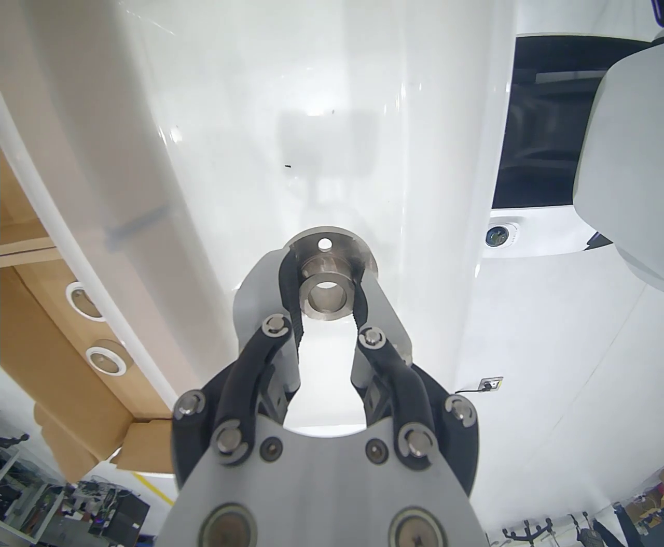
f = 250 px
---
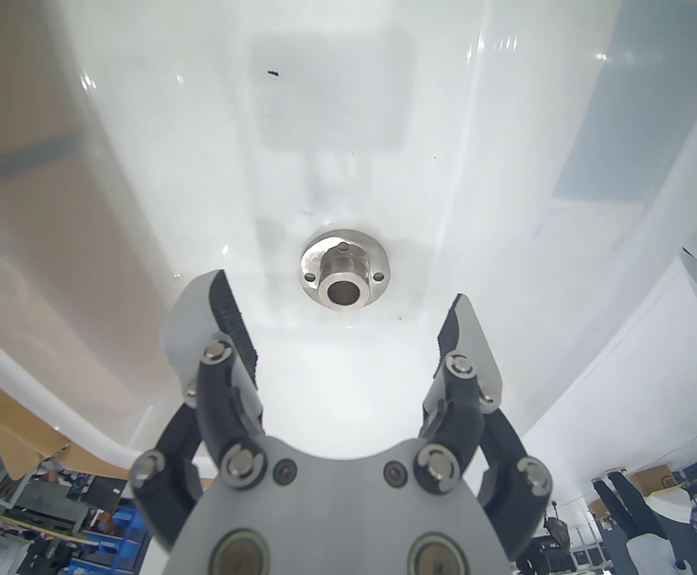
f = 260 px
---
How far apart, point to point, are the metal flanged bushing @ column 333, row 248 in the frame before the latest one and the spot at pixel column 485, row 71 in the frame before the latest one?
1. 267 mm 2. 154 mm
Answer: 2
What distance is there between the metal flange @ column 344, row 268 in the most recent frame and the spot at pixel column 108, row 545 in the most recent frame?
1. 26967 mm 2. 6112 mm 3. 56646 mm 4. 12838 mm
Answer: 2
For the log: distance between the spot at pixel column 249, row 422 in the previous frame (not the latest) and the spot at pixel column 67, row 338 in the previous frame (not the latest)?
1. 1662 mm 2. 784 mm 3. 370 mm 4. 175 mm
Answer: 3
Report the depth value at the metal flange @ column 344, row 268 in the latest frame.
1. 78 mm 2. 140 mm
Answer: 2
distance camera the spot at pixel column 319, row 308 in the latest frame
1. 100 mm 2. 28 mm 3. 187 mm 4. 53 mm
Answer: 3
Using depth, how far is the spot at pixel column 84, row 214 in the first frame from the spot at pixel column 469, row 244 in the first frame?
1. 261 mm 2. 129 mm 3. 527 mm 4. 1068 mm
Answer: 1
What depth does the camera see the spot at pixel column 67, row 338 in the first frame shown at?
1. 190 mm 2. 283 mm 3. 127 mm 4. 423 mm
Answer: 2
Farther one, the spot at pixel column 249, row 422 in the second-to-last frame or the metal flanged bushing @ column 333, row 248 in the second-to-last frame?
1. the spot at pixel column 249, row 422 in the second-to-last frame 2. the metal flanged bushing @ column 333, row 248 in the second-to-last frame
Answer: 2
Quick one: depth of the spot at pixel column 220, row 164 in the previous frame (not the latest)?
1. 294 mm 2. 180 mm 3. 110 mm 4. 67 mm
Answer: 2
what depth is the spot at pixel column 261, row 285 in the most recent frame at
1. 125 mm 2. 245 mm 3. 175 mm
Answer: 3
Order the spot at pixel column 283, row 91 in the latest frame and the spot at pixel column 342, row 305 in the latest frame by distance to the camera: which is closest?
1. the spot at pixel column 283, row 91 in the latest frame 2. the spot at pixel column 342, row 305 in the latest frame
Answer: 1
